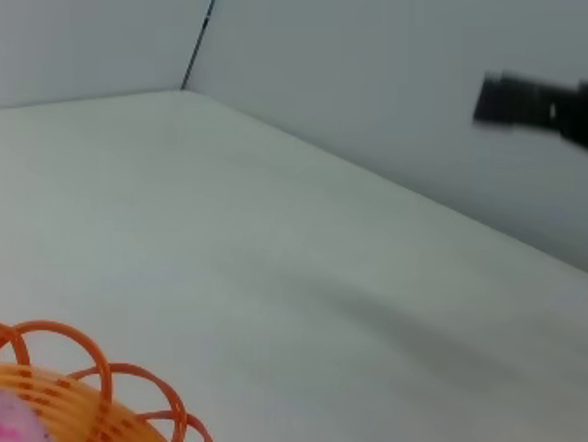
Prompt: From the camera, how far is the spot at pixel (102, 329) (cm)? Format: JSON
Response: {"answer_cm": 46}

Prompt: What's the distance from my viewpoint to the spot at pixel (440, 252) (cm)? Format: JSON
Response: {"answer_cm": 74}

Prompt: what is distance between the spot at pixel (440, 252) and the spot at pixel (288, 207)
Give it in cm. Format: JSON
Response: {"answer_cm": 11}

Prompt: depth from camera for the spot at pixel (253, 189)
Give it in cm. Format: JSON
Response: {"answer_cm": 72}

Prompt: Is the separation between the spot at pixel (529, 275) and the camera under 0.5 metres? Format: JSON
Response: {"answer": false}

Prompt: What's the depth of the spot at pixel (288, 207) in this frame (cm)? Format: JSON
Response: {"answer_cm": 71}

